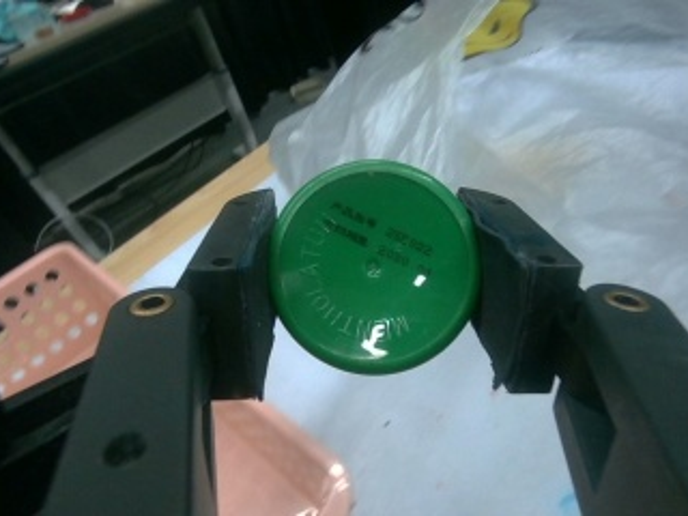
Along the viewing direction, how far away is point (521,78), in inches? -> 19.4
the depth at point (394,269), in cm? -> 9.8
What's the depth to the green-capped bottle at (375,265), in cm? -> 9.9
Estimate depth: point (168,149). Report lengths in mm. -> 2008
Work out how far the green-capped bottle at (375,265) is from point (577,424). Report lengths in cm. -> 4.7
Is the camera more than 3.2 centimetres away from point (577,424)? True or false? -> True
